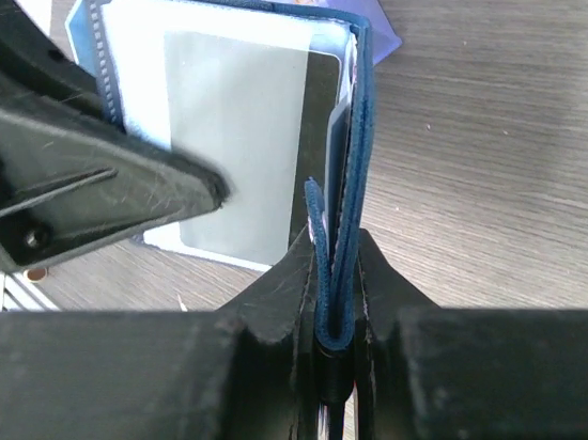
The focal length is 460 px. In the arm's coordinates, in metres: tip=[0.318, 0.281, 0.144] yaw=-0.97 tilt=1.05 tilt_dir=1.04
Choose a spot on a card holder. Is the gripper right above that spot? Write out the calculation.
Card holder: at (336, 255)
Going straight down, the gripper lands at: (481, 219)
Gap right in the picture ≈ 0.032 m (as if seen from straight overhead; perspective puts the point's pixel left of the landing spot)
Gap up in the picture ≈ 0.000 m
Picture right, in the arm's axes = (cos(yaw), sin(yaw)) = (cos(-0.97), sin(-0.97)) = (0.565, -0.825)
Picture up, in the arm's axes = (-sin(yaw), cos(yaw)) = (0.825, 0.565)
Move = gap right × picture right + gap up × picture up = 0.032 × (0.565, -0.825) + 0.000 × (0.825, 0.565) = (0.018, -0.026) m
Goal = tip + move = (0.318, 0.281) + (0.018, -0.026) = (0.336, 0.255) m
Length of the move = √(0.018² + (-0.026)²) = 0.032 m
Lined up (within 0.02 m)? 0.032 ≥ 0.02, so no
